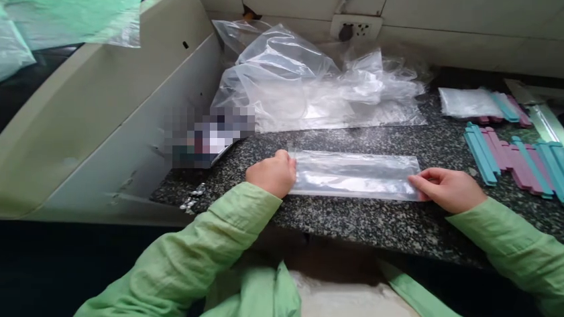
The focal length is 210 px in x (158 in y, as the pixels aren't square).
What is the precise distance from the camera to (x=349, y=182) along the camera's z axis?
1.099ft

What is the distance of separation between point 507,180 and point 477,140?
0.331ft

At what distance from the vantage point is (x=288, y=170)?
1.015 ft

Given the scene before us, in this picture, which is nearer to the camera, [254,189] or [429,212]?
[254,189]

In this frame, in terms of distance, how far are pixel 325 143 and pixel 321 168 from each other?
0.232 feet

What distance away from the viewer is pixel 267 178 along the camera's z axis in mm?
296

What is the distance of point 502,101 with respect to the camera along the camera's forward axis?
15.94 inches

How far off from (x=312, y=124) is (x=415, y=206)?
10.31 inches

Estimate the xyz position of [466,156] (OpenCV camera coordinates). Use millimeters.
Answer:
(339, -5, 364)

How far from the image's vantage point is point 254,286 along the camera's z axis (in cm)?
28.4

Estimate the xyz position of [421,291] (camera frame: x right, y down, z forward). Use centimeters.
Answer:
(17.1, 21.7, 26.8)

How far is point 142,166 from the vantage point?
407 mm

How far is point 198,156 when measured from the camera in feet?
1.582

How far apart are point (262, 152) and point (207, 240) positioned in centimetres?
19.9

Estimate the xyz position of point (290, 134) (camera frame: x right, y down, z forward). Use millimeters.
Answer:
(18, -64, 415)

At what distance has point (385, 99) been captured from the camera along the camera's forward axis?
448 millimetres

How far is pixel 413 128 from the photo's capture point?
0.407 metres

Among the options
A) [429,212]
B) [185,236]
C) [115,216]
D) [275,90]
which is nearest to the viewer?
[185,236]

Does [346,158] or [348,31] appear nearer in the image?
[346,158]

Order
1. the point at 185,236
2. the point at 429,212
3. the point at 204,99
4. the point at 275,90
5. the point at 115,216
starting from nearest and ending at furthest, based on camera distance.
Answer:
the point at 185,236 < the point at 429,212 < the point at 115,216 < the point at 275,90 < the point at 204,99

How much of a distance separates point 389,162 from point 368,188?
69 mm

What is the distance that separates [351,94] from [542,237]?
37.2cm
